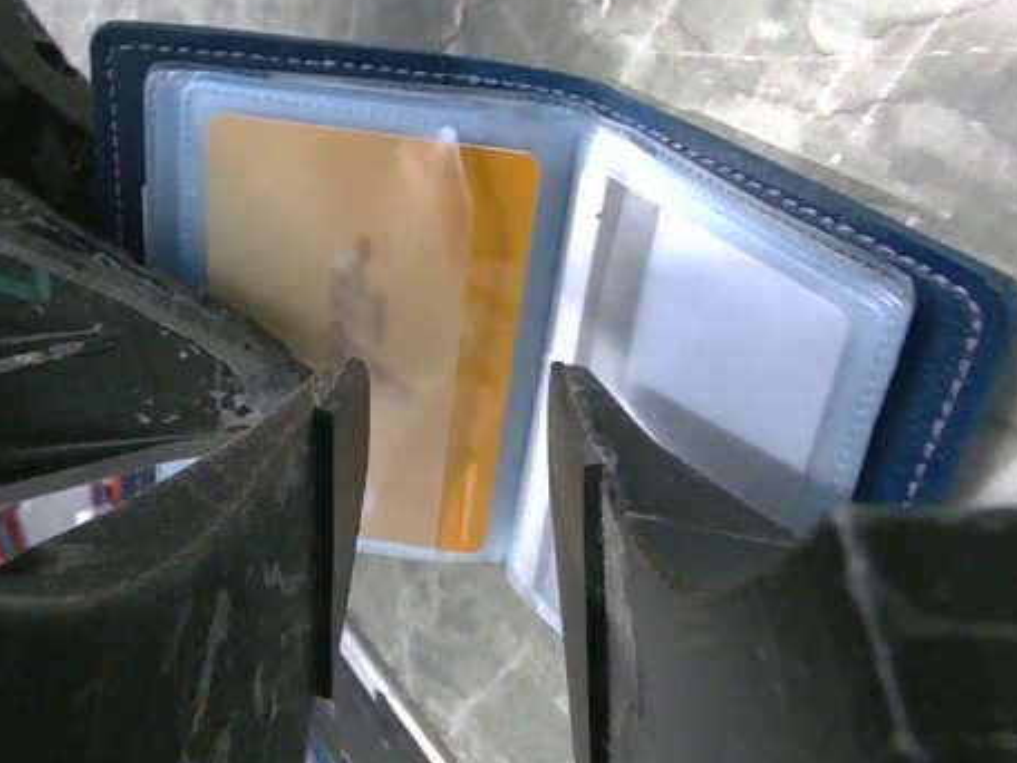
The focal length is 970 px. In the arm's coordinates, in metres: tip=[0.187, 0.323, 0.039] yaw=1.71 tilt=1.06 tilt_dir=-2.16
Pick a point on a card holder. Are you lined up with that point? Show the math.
Card holder: pixel (750, 291)
Going straight down, the gripper lands at: (610, 343)
Offset right in the image ≈ 0.035 m
Offset up in the image ≈ 0.018 m
Image right, in the arm's axes = (cos(yaw), sin(yaw)) = (cos(1.71), sin(1.71)) = (-0.139, 0.990)
Image up, in the arm's axes = (-sin(yaw), cos(yaw)) = (-0.990, -0.139)
Move = offset right * image right + offset up * image up = 0.035 * (-0.139, 0.990) + 0.018 * (-0.990, -0.139) = (-0.023, 0.032) m
Goal = tip + move = (0.187, 0.323) + (-0.023, 0.032) = (0.164, 0.355) m
Distance to move = sqrt((-0.023)^2 + 0.032^2) = 0.039 m
Lined up (within 0.02 m)? 0.039 >= 0.02, so no
